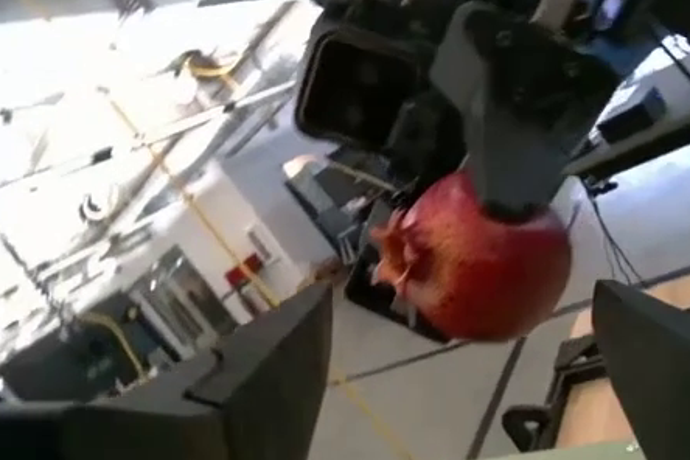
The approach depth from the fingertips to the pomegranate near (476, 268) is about 0.9 cm.
